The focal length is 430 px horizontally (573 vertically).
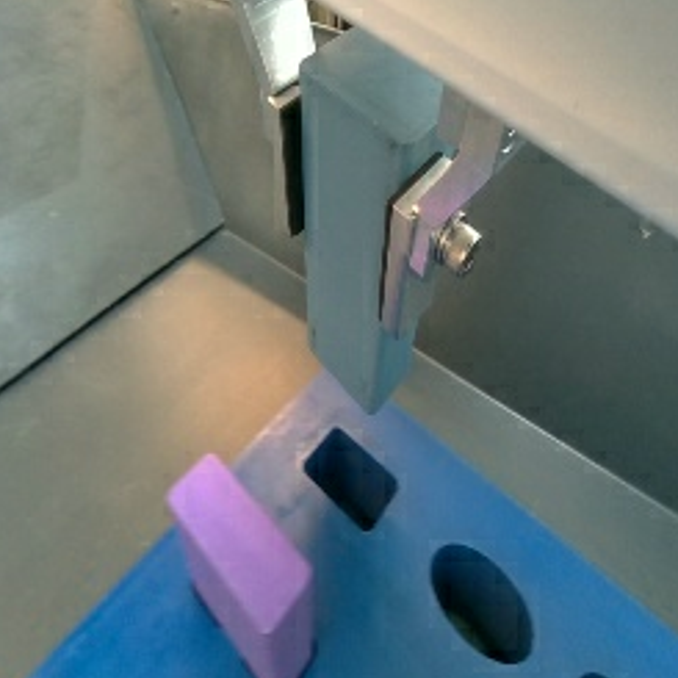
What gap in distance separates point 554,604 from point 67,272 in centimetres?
36.3

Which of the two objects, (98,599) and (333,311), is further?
(98,599)

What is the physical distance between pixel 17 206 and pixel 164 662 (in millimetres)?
289

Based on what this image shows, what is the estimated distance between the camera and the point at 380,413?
0.239m

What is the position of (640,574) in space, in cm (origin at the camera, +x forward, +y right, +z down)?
(24.7, 17.2, 10.1)

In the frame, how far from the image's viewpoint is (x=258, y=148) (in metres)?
0.382

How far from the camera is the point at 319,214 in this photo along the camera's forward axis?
147mm

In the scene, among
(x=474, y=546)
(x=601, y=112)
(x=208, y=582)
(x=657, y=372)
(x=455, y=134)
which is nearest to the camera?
(x=601, y=112)

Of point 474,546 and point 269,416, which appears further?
point 269,416

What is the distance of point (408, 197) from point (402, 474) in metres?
0.130

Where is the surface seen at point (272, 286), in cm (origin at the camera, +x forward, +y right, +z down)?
(38.1, -5.9, -3.5)

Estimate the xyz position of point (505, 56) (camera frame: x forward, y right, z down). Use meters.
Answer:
(0.069, 0.026, -0.034)

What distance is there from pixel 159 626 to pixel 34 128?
0.315m

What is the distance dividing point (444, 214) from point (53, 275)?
330 millimetres

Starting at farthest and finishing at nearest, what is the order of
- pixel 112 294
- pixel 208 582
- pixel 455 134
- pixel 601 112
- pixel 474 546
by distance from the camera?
pixel 112 294 → pixel 474 546 → pixel 208 582 → pixel 455 134 → pixel 601 112

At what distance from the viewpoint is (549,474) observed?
0.282 metres

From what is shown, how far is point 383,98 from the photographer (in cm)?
11.8

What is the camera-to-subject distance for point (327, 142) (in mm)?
129

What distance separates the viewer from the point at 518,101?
0.227 ft

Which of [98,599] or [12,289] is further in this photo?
[12,289]

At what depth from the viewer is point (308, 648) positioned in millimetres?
160

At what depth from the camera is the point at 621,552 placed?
10.00 inches
